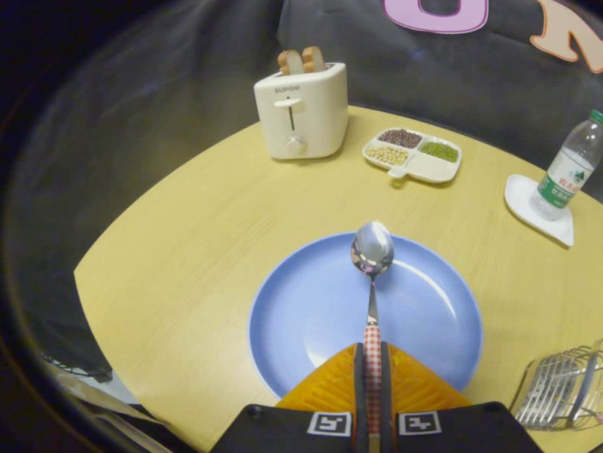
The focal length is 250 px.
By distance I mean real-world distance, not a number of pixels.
**Question:** Give an estimate of the distance between point 174,250 and point 327,306.
**Answer:** 25.3 centimeters

**Question:** Is point 327,306 located more distant from the camera compared to point 174,250?
**Answer:** no

**Question:** If you stretched a string from point 446,377 straight to point 205,267, how long would it be?
**Answer:** 30.3 centimeters

**Question:** Is the separation between point 205,267 and the camera under 50 centimeters?
**Answer:** yes

**Question:** If I'm looking through this camera, how far away is point 305,118?
**Answer:** 34.1 centimeters

**Question:** Less than 25 centimeters from the camera: is that where point 350,71 is?
**Answer:** no

**Question:** Depth estimate for point 446,377, please.
**Answer:** 14.3 centimeters

**Question:** how far away is point 494,340 from the camera in this shot
**Answer:** 16.4 centimeters

